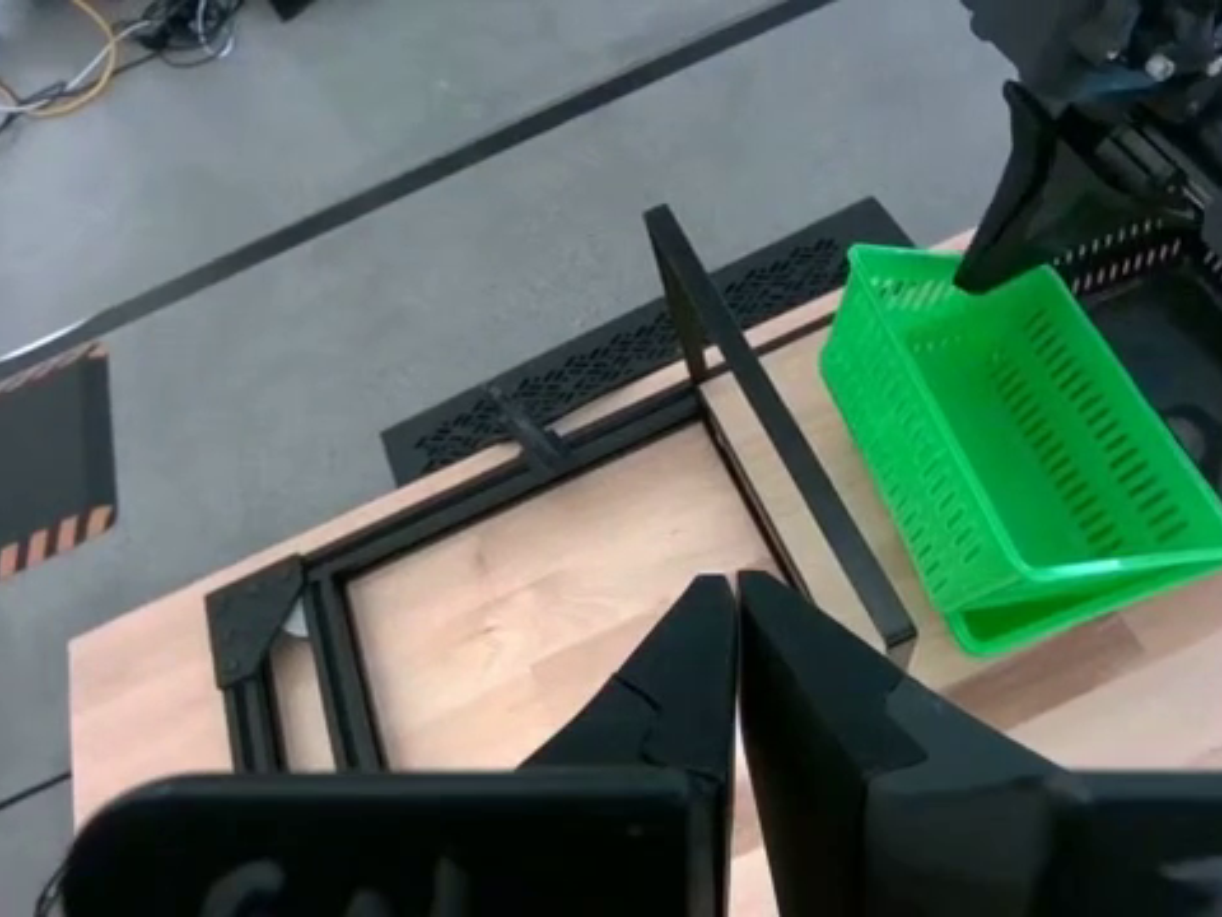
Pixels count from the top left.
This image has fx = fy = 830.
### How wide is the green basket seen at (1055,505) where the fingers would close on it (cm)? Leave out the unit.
11.6

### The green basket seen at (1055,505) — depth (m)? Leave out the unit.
0.364

